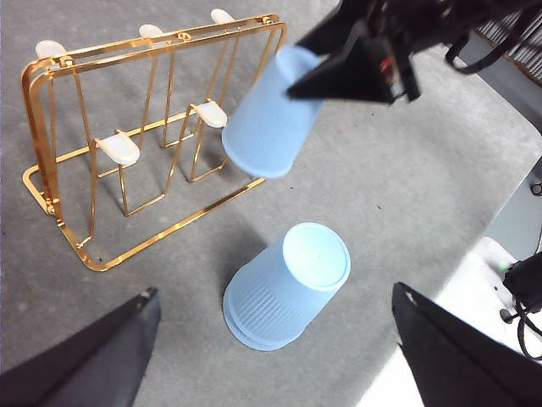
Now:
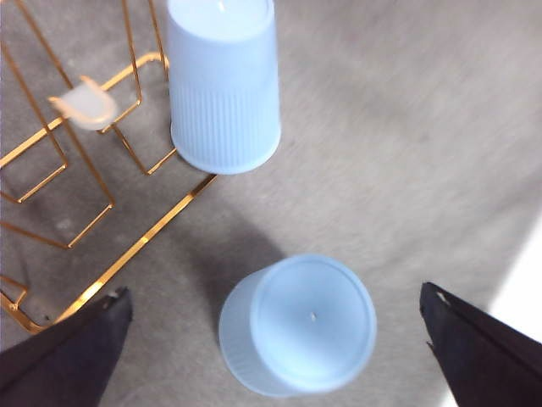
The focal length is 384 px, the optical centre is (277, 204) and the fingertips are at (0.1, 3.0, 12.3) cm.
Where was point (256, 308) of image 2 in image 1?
[285, 244]
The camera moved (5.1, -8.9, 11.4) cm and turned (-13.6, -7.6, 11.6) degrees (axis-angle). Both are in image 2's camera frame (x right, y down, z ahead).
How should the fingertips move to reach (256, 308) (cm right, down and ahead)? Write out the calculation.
Match in image 1: (285, 244)
Lens distortion: small
With the camera's turn undone = (285, 244) rotated by (13.6, 7.6, -11.6) degrees = (335, 145)
Disparity in y = 145 - 308 = -163 px
Pixels from centre = 145 - 204 = -59 px
Depth = (focal length * move down - pixels from centre * move ahead) / disparity = (384 * (-8.9) - (-59) * 11.4) / (-163) = (-3417.6 - (-672.6)) / (-163) = -2745 / (-163) = 16.8 cm
Right of the camera = (x - centre x) * depth / focal length = (256 - 277) * 16.8 / 384 = -0.9 cm
Down from the camera = (y - centre y) * depth / focal length = (308 - 204) * 16.8 / 384 = 4.5 cm
From the fingertips = (right, down, depth) - fingertips = (-0.9, 4.5, 16.8) - (0.1, 3.0, 12.3) = (-1.0, 1.5, 4.5) cm
Between the fingers? no
